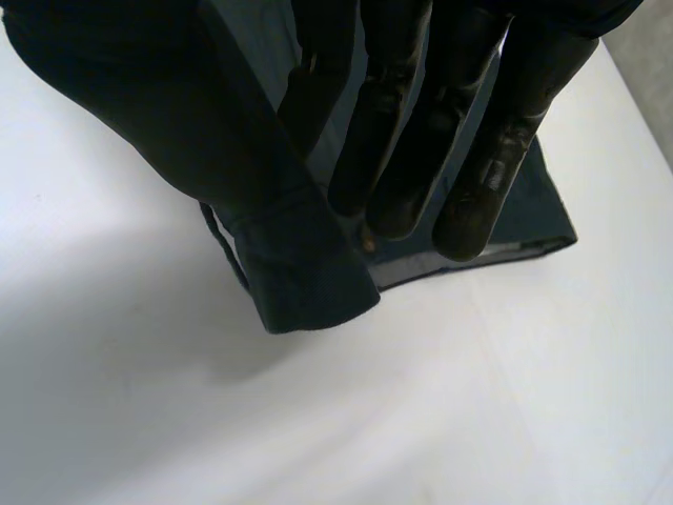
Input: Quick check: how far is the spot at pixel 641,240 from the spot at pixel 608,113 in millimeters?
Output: 197
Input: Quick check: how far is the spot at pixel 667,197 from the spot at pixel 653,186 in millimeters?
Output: 31
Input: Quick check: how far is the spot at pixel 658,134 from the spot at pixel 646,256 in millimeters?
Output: 240
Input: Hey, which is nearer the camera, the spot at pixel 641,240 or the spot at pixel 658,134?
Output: spot at pixel 641,240
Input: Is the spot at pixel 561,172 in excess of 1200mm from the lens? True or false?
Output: False
